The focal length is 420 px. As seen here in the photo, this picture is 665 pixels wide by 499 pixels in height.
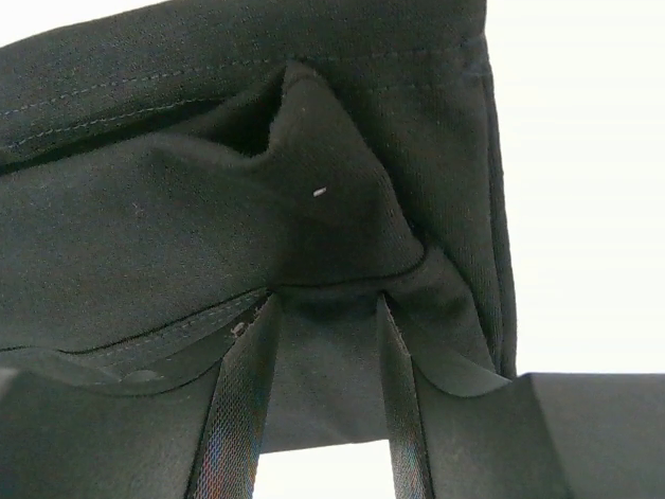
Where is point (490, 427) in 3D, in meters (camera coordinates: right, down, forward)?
(0.017, 0.019, 0.043)

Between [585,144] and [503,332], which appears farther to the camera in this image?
[503,332]

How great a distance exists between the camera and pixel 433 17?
0.087 metres

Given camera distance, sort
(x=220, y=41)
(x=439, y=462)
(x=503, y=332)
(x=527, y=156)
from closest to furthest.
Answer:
(x=439, y=462)
(x=220, y=41)
(x=527, y=156)
(x=503, y=332)

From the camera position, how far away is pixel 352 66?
93 millimetres

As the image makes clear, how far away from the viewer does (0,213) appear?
124mm

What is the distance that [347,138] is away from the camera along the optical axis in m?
0.098

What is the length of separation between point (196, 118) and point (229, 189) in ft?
0.063

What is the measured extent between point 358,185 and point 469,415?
0.069 meters

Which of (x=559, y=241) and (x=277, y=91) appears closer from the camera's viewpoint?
(x=277, y=91)

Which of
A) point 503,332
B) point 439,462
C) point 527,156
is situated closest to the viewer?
point 439,462

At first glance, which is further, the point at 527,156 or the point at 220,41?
the point at 527,156

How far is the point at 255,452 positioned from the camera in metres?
0.113

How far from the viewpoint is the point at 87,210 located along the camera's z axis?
4.72 inches

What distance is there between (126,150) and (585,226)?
0.136 m

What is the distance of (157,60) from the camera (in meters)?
0.096

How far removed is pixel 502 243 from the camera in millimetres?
122

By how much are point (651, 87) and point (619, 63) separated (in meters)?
0.012

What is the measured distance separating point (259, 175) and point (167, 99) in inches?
1.12

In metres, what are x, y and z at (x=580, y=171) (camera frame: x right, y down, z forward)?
(0.072, -0.023, 0.117)

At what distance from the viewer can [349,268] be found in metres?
0.122

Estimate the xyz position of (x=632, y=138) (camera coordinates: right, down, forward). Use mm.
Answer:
(82, -30, 110)

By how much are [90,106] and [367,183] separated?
0.233ft
